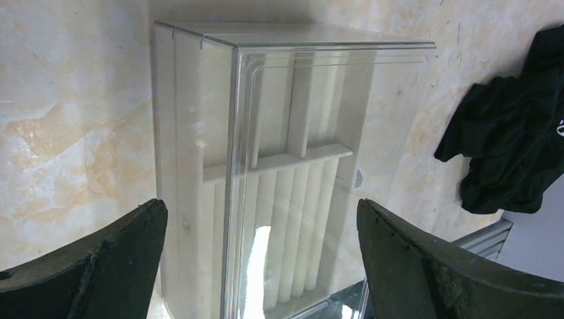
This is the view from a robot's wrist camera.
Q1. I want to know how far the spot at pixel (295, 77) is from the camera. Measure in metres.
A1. 0.243 m

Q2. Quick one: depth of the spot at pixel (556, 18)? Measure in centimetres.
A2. 54.7 cm

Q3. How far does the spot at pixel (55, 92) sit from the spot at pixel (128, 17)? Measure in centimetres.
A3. 6.0 cm

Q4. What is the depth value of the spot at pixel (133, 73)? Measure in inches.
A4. 8.7 in

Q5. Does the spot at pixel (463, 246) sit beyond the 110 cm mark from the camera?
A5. no

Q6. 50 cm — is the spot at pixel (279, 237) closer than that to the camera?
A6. yes

